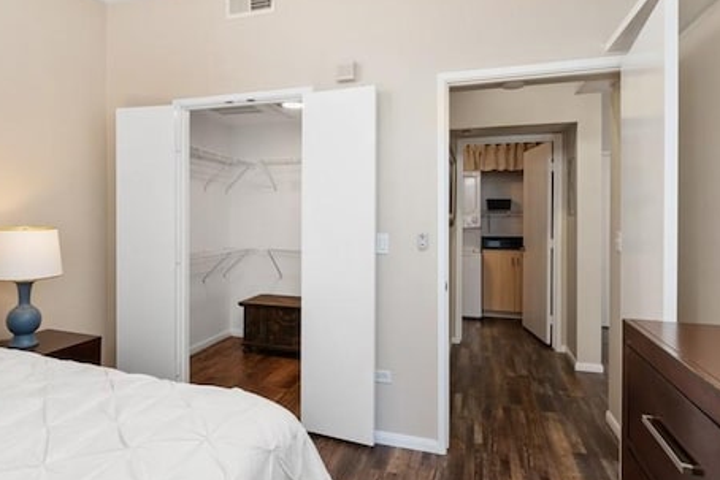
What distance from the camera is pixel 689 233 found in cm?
224

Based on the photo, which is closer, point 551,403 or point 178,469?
point 178,469

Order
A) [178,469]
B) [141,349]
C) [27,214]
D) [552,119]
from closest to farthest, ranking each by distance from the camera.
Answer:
[178,469] → [27,214] → [141,349] → [552,119]

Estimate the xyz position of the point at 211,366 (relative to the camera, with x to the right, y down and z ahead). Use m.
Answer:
(-1.30, 1.10, 3.98)

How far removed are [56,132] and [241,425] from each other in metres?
2.55

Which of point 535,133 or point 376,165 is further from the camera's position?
point 535,133

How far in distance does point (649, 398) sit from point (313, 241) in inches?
74.9

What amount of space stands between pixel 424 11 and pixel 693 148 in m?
1.47

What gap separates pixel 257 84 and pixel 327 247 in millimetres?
1153

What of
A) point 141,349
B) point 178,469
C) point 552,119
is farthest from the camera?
point 552,119

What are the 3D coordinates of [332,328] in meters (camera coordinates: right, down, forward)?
(-0.17, 0.52, 2.77)

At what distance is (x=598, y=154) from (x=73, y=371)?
4.15m

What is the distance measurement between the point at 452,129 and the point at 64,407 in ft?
12.8

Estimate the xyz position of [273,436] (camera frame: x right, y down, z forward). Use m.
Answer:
(-0.25, 0.56, 1.33)

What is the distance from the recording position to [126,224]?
311cm

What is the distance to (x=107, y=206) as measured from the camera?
3.27 metres

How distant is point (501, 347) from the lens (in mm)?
4910

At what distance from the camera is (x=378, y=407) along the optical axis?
2794 mm

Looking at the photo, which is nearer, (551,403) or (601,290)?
(551,403)

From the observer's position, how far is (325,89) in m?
2.82

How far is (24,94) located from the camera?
2597mm

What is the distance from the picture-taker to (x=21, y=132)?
2.59 meters

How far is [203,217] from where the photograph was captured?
14.8 ft
